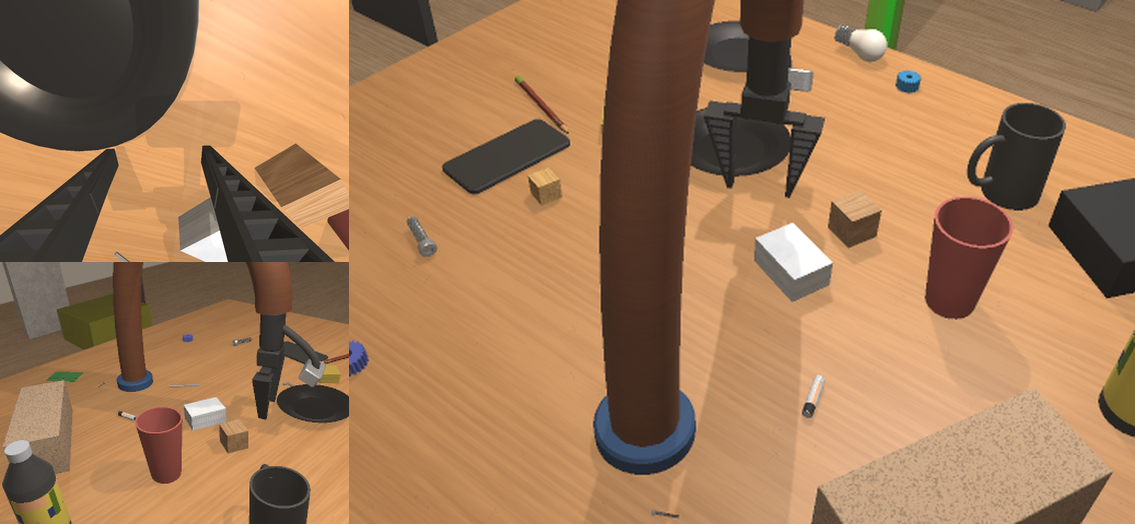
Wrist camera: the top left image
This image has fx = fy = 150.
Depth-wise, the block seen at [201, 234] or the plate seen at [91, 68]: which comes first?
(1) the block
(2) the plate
2
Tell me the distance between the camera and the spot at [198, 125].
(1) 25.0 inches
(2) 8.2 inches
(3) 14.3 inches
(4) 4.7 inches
4
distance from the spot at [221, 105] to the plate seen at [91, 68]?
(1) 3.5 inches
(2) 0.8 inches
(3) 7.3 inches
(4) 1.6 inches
1
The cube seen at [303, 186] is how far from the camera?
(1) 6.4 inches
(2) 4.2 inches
2
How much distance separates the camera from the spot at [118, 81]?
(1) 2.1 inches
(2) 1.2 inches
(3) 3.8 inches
3
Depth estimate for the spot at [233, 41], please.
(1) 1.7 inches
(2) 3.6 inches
2
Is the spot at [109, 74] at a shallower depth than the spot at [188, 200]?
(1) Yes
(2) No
1
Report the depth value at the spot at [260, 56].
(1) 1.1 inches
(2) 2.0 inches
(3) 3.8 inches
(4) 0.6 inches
3
